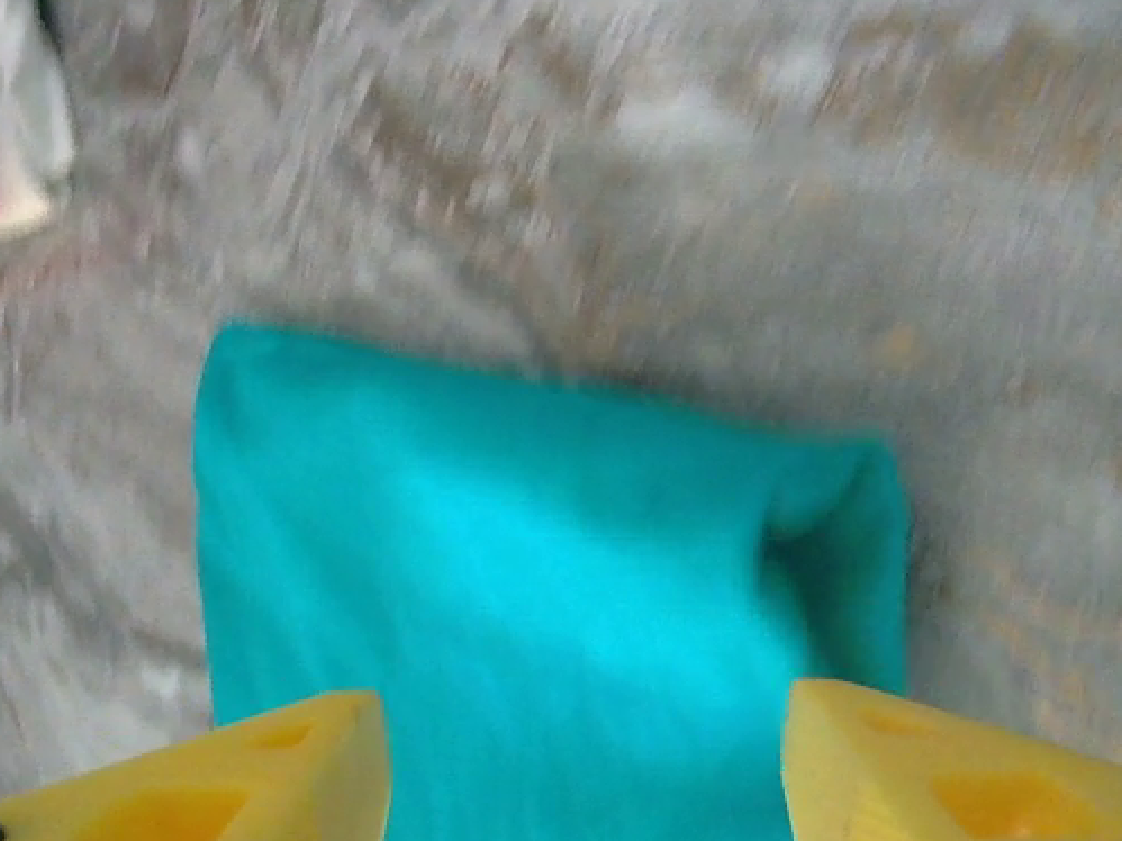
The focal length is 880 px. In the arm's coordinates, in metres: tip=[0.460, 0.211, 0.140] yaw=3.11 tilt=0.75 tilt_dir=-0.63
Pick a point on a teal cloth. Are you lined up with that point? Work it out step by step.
Teal cloth: at (581, 585)
Where the gripper would land if lowered vertically: (885, 554)
Error right in the image ≈ -0.058 m
Error up in the image ≈ -0.011 m
Image right, in the arm's axes = (cos(yaw), sin(yaw)) = (cos(3.11), sin(3.11)) = (-1.000, 0.032)
Image up, in the arm's axes = (-sin(yaw), cos(yaw)) = (-0.032, -1.000)
Move = error right · image right + error up · image up = -0.058 · (-1.000, 0.032) + (-0.011) · (-0.032, -1.000) = (0.058, 0.009) m
New position = tip + move = (0.460, 0.211) + (0.058, 0.009) = (0.518, 0.220) m
Length of the move = √(0.058² + 0.009²) = 0.059 m
Lined up (within 0.02 m)? 0.059 ≥ 0.02, so no
